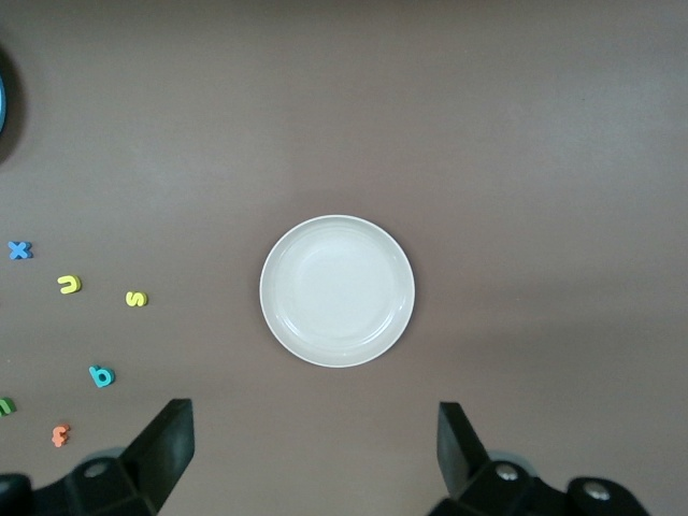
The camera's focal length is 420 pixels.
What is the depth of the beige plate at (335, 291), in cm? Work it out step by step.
True size ≈ 20.0 cm
Edges: (259, 291), (415, 291)
Size in the image = 415 − 259 = 156 px
Distance = focal length × true size / size in the image = 420 × 20.0 / 156 = 53.8 cm
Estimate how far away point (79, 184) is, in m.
0.550
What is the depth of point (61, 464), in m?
0.600
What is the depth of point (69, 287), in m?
0.561
